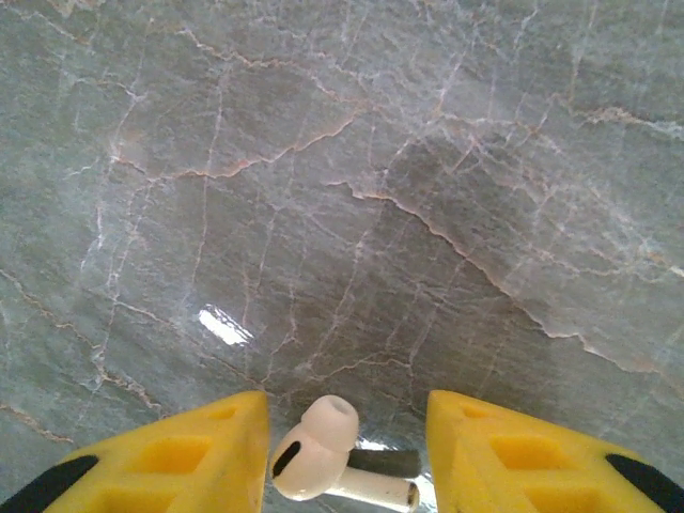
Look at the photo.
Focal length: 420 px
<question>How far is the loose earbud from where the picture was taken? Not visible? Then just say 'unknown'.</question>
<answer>3.5in</answer>
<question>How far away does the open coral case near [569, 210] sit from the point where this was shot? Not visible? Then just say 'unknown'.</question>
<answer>unknown</answer>
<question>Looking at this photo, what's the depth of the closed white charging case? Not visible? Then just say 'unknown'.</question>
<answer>unknown</answer>
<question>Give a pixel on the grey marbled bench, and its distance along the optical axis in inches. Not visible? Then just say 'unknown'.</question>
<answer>[322, 160], 3.6in</answer>
